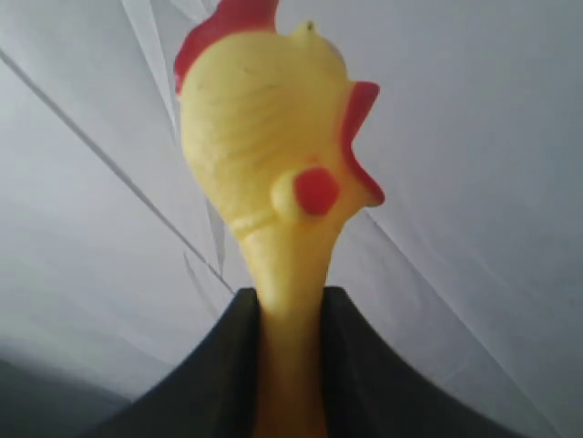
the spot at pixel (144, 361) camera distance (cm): 53
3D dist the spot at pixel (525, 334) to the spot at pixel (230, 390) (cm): 40
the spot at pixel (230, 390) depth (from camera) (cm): 7
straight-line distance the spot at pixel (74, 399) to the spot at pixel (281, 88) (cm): 69
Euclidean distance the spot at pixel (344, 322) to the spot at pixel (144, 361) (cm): 50
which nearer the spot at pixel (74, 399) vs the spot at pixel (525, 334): spot at pixel (525, 334)
